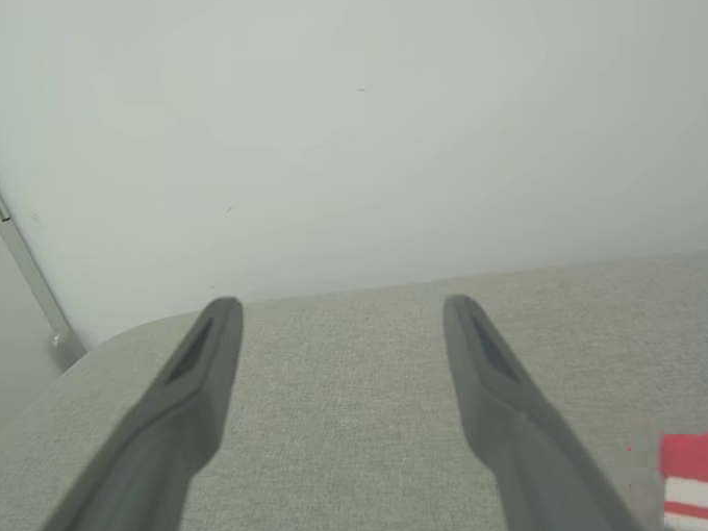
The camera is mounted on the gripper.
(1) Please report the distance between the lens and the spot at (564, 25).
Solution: roughly 525 millimeters
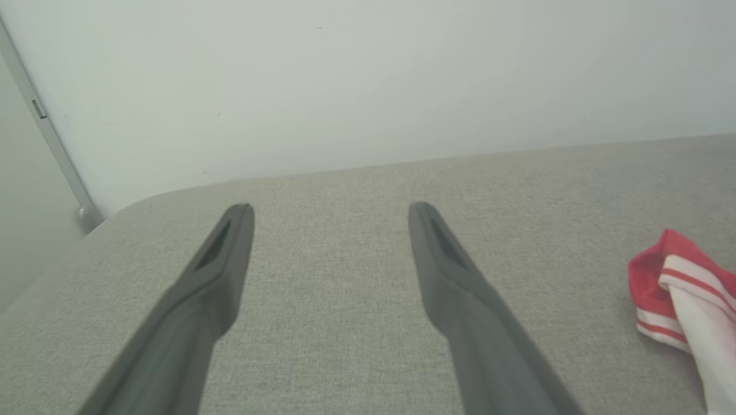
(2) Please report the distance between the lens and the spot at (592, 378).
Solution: roughly 222 millimeters
